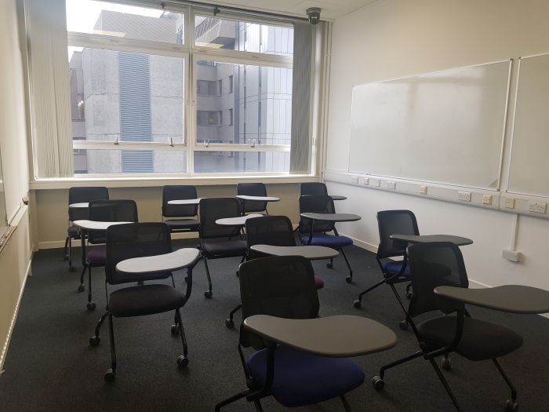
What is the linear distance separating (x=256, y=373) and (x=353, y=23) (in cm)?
537

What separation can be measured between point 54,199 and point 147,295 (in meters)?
3.33

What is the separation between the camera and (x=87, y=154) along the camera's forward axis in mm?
5555

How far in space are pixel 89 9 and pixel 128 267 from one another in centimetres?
438

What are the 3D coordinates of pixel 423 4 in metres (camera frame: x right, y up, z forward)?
(1.68, 2.27, 4.63)

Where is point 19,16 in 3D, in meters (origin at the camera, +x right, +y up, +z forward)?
(-2.97, 2.20, 4.79)

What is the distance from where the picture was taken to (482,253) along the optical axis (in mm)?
4078

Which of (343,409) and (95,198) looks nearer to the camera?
(343,409)

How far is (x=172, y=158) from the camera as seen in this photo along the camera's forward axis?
6059 millimetres

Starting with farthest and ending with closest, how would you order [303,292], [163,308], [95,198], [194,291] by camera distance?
[95,198]
[194,291]
[163,308]
[303,292]

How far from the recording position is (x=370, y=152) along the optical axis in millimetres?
5547

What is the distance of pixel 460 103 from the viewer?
166 inches

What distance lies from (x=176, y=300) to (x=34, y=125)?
3.76m

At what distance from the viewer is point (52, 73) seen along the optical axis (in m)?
5.11

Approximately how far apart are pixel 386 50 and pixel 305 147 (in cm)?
202

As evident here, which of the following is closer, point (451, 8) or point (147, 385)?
point (147, 385)

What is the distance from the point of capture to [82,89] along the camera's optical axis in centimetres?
543

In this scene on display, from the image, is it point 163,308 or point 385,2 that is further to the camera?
point 385,2

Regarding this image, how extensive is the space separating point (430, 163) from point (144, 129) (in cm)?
384

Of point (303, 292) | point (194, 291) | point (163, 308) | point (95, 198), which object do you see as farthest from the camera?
point (95, 198)

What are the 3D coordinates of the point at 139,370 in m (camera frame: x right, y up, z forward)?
(-0.87, -1.06, 2.66)

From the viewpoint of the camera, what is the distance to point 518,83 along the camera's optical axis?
3.67 meters

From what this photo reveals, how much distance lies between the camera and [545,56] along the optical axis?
3432 millimetres
